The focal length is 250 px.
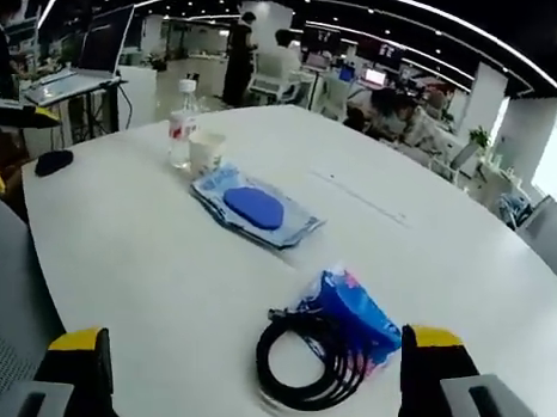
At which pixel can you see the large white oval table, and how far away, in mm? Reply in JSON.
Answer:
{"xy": [165, 275], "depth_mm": 277}

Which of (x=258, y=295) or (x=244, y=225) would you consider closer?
(x=258, y=295)

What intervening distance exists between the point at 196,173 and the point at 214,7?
6.37 metres

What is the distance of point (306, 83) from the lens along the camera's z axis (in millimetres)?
3500

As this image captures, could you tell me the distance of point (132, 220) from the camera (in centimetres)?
33.5

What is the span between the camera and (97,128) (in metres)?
1.42

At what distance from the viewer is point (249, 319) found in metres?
0.26

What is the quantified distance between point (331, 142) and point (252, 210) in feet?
1.77

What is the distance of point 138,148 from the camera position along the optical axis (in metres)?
0.52

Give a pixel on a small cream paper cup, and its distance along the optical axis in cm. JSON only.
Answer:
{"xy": [207, 154], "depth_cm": 42.9}

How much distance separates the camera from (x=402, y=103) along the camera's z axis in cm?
210.3

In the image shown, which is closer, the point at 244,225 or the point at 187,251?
the point at 187,251

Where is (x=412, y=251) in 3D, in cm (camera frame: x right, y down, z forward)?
(26.4, 7.9, 43.8)

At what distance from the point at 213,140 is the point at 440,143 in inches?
91.98

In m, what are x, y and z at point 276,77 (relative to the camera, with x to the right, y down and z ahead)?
(0.009, -1.550, 2.697)

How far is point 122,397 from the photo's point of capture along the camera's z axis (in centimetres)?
14.7

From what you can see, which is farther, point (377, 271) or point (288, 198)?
point (288, 198)

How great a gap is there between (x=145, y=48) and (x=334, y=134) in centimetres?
594.8

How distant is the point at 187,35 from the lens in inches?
184.26
